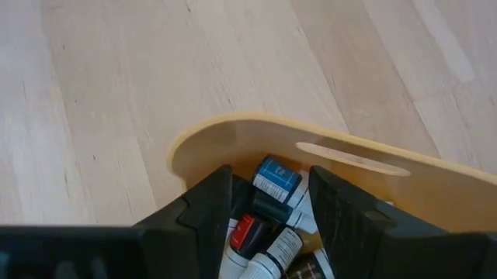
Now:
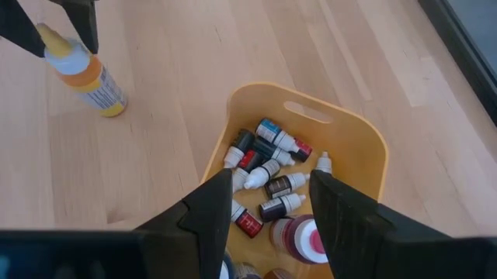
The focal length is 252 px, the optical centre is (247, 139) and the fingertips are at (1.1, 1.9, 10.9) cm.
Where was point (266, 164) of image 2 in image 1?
[276, 246]
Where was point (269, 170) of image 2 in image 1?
[281, 262]
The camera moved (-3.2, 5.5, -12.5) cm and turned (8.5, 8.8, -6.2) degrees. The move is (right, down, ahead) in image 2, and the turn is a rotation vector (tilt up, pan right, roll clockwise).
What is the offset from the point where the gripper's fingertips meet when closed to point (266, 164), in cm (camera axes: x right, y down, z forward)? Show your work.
Same point in image 1: (276, 246)
Lens distortion: small
Corrected for the turn = (276, 246) rotated by (-8.5, -8.8, 6.2) degrees = (223, 294)
Shift in y = 294 - 164 = 130 px
Pixels from centre = 294 - 139 = 155 px
Depth = (focal length * move down - pixels from centre * move ahead) / shift = (252 * 5.5 - 155 * (-12.5)) / 130 = (1386 - (-1937.5)) / 130 = 3323.5 / 130 = 25.6 cm
Right of the camera = (x - centre x) * depth / focal length = (266 - 247) * 25.6 / 252 = 1.9 cm
Down from the camera = (y - centre y) * depth / focal length = (164 - 139) * 25.6 / 252 = 2.5 cm
Offset = (right, down, depth) - fingertips = (1.9, 2.5, 25.6) - (1.1, 1.9, 10.9) = (0.8, 0.6, 14.7) cm
Between the fingers? no
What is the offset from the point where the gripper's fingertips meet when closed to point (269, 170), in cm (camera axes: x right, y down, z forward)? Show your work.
Same point in image 1: (281, 262)
Lens distortion: small
Corrected for the turn = (281, 262) rotated by (-8.5, -8.8, 6.2) degrees = (227, 313)
Shift in y = 313 - 170 = 143 px
Pixels from centre = 313 - 139 = 174 px
Depth = (focal length * move down - pixels from centre * move ahead) / shift = (252 * 5.5 - 174 * (-12.5)) / 143 = (1386 - (-2175)) / 143 = 3561 / 143 = 24.9 cm
Right of the camera = (x - centre x) * depth / focal length = (269 - 247) * 24.9 / 252 = 2.2 cm
Down from the camera = (y - centre y) * depth / focal length = (170 - 139) * 24.9 / 252 = 3.1 cm
Offset = (right, down, depth) - fingertips = (2.2, 3.1, 24.9) - (1.1, 1.9, 10.9) = (1.1, 1.2, 14.0) cm
Between the fingers? no
